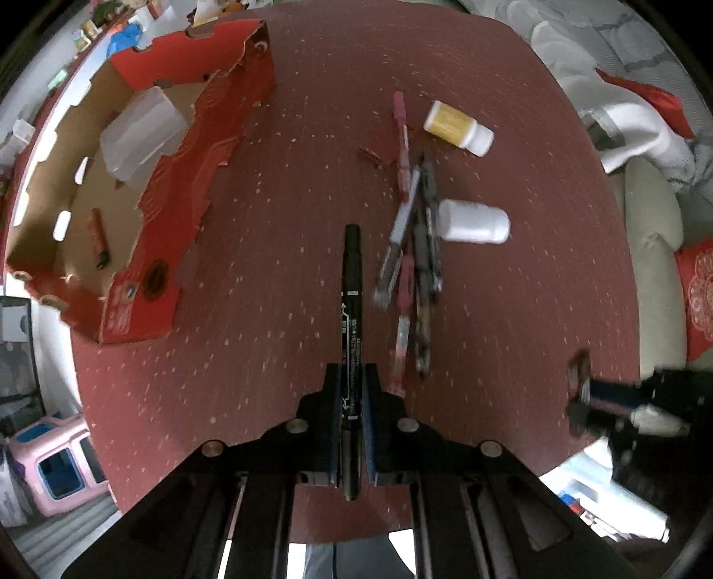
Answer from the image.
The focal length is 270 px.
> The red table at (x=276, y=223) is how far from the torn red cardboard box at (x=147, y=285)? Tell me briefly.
Roughly 0.115 metres.
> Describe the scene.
A black gripper holds a dark pen over a reddish-brown surface. Several pens and two small bottles lie nearby, and an open red cardboard box sits to the left. Cushions and fabric are visible at the right edge.
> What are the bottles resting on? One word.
Table
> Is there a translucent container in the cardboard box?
Yes, there is a translucent container in the box.
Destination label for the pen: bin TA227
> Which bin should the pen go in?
The pen should go in bin TA227.
